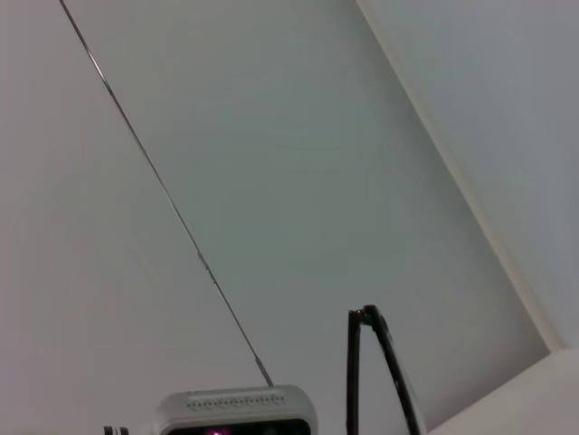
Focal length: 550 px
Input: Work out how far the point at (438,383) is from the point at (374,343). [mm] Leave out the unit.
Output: 108
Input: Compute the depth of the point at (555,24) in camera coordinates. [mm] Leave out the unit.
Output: 524
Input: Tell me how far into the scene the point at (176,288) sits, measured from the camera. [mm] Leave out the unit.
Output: 691
